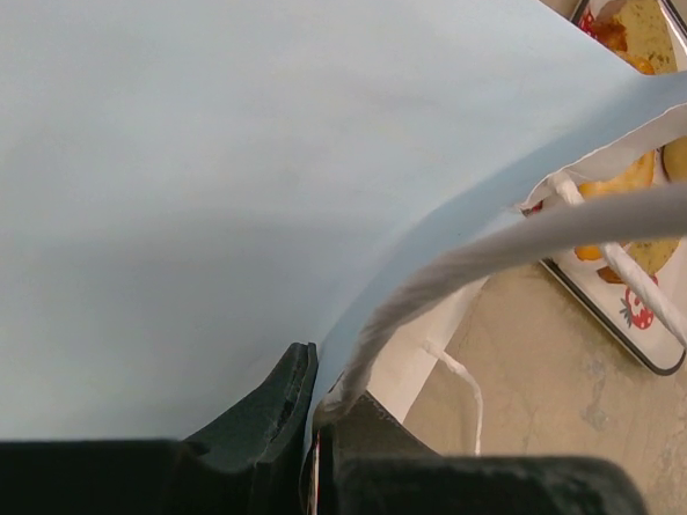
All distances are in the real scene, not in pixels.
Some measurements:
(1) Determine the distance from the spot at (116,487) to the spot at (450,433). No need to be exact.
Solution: roughly 320 mm
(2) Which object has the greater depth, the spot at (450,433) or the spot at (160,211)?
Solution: the spot at (450,433)
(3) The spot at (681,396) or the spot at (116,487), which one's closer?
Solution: the spot at (116,487)
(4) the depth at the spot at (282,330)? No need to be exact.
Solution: roughly 243 mm
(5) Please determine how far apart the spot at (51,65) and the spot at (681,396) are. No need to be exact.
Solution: roughly 556 mm
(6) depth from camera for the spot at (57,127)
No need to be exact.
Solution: roughly 218 mm
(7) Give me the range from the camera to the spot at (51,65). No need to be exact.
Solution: roughly 217 mm
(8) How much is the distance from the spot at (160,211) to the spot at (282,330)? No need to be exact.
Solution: roughly 80 mm
